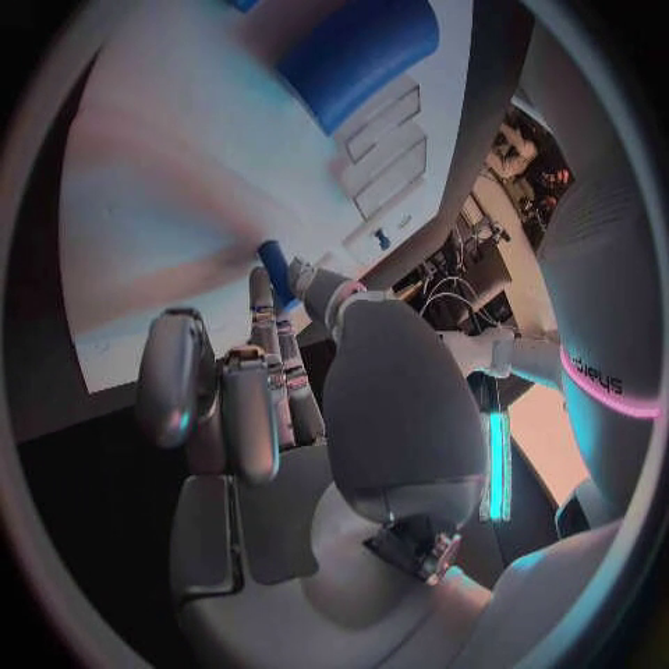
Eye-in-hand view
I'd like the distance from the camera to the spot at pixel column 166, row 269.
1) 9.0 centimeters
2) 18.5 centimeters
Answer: 1
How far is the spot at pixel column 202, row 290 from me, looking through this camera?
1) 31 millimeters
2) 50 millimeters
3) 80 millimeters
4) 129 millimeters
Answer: 4
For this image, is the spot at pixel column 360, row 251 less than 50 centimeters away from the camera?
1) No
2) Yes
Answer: 2
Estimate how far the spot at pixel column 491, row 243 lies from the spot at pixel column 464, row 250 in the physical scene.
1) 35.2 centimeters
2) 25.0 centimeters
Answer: 2
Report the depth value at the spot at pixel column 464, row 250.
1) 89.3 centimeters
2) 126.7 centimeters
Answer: 2
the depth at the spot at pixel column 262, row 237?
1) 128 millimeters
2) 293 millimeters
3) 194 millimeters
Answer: 1
